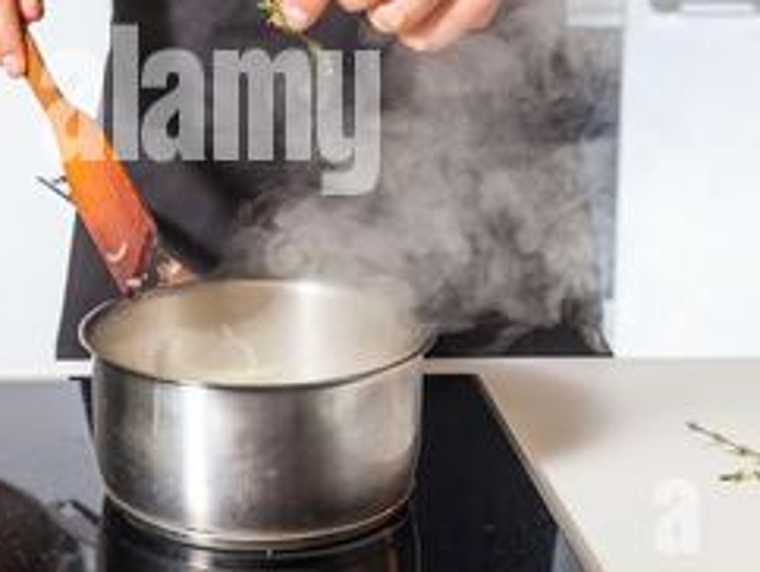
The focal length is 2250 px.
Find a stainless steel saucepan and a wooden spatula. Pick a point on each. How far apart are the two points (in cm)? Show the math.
Stainless steel saucepan: pixel (259, 410), depth ≈ 109.0 cm
Wooden spatula: pixel (102, 190), depth ≈ 129.5 cm
Difference across the image ≈ 13.4 cm
Depth difference = 129.5 − 109.0 = 20.5 cm
Distance = √(difference across the image² + depth difference²) = √(13.4² + 20.5²) = 24.5 cm
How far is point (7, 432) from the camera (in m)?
1.303
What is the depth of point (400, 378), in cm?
112.7
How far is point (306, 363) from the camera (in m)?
1.310
